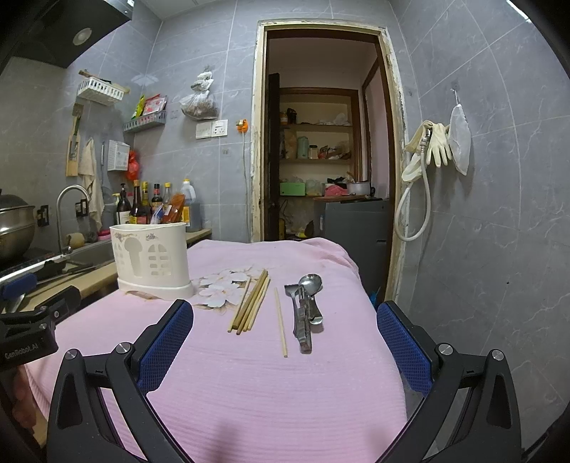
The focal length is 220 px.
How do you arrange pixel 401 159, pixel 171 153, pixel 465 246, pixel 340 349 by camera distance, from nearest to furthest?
pixel 340 349 < pixel 465 246 < pixel 401 159 < pixel 171 153

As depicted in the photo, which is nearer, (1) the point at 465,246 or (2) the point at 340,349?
(2) the point at 340,349

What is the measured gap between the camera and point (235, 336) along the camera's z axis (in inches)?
10.17

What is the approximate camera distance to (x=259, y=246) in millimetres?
686

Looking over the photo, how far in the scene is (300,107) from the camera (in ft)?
6.914

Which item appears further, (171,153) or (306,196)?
(306,196)

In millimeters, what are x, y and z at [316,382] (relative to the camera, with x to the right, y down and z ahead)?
(34, 142, 180)

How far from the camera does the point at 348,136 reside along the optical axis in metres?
2.134

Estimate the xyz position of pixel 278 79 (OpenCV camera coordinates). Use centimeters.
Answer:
(-3.6, -145.3, 162.5)

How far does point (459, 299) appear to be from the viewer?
59.6cm

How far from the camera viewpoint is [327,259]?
545mm

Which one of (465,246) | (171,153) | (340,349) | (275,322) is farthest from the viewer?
(171,153)

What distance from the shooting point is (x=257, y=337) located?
25.8 cm

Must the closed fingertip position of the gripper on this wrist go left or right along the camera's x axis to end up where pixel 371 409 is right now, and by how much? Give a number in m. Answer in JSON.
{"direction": "right", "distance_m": 0.076}

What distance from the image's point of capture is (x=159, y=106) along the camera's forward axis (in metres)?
0.886

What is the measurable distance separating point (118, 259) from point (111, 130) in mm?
966

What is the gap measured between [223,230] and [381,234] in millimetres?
997

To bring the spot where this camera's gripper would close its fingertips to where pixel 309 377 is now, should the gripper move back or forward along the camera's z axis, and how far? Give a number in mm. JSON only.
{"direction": "forward", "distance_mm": 58}

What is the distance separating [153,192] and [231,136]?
0.533 meters

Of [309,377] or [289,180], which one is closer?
[309,377]

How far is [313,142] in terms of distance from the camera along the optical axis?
218.9cm

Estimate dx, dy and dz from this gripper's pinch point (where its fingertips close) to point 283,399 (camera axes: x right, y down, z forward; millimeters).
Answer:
(-1, 111, 32)

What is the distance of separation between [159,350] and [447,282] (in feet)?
3.170

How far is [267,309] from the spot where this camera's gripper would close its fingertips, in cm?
21.7

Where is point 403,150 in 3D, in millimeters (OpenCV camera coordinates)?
(588, -428, 894)

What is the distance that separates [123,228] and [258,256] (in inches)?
13.86

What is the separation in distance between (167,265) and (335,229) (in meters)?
1.155
